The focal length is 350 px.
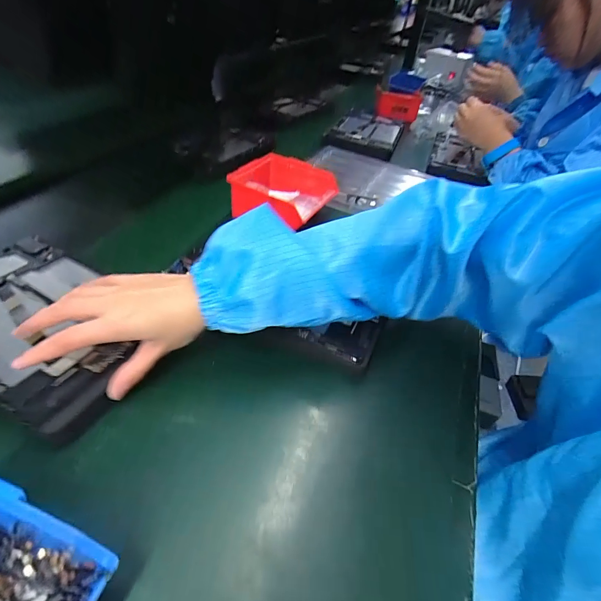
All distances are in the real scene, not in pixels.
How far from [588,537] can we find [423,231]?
0.729 ft

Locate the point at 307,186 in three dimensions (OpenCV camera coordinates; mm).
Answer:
(12, -185, 567)

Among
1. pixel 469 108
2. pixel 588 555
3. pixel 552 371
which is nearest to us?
pixel 588 555

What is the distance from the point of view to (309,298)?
0.292m

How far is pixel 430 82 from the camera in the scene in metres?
1.271

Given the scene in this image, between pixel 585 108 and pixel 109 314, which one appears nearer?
pixel 109 314

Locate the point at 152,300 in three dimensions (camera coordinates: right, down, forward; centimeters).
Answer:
(-12.1, 0.0, 28.4)

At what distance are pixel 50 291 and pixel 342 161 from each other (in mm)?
568

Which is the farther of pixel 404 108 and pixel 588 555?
pixel 404 108

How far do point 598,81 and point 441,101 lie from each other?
811 millimetres

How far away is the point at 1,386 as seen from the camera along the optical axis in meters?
0.276

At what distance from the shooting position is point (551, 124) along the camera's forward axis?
0.677 m

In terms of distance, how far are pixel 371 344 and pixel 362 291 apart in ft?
0.228

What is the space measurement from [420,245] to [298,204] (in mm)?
262

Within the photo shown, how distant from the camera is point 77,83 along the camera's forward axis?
3.765 feet

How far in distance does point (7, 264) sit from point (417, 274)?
44.4 centimetres

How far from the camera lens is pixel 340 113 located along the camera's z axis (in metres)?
0.900

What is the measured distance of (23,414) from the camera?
0.263 meters

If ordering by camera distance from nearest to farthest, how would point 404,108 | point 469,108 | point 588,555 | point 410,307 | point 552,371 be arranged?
point 588,555
point 552,371
point 410,307
point 469,108
point 404,108

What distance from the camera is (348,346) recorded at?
13.60 inches

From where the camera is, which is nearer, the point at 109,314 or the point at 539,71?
the point at 109,314

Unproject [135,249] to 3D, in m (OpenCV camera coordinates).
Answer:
(-0.325, -0.101, 0.687)

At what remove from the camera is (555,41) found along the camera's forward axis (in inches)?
22.26
